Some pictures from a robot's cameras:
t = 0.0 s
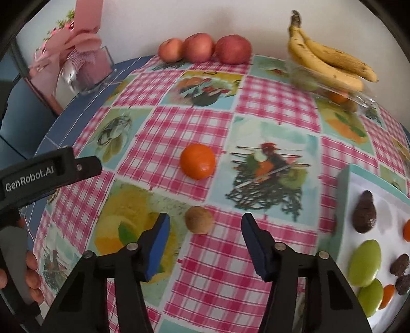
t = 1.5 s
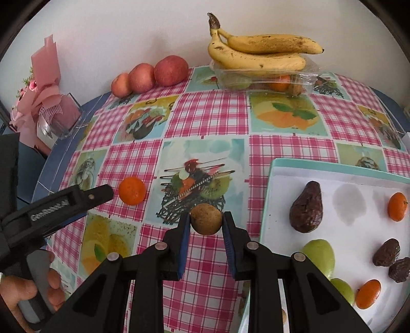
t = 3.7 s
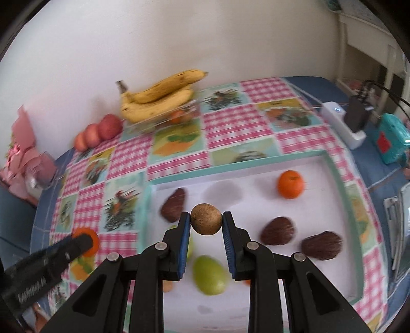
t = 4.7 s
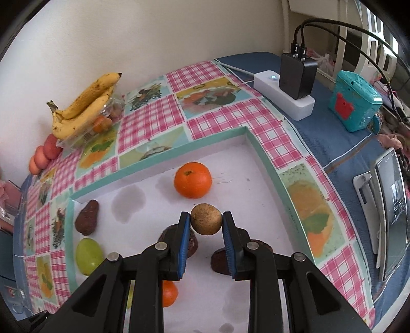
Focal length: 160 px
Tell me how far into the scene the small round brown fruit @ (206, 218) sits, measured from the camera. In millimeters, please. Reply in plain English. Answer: 104 mm, roughly.
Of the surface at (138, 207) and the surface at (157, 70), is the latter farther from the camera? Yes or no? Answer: yes
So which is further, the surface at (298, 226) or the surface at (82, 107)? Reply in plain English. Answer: The surface at (82, 107), it's more distant.
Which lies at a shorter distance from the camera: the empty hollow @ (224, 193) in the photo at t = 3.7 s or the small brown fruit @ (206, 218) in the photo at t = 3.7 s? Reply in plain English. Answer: That's the small brown fruit.
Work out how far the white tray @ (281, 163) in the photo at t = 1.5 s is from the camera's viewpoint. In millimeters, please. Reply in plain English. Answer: I'd estimate 142 mm.
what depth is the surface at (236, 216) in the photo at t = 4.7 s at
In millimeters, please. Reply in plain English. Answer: Roughly 154 mm from the viewpoint.
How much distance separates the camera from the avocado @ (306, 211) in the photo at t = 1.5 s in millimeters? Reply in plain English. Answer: The depth is 112 mm.
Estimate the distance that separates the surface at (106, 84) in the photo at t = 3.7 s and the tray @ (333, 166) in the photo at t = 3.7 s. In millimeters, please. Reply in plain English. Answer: ~577 mm
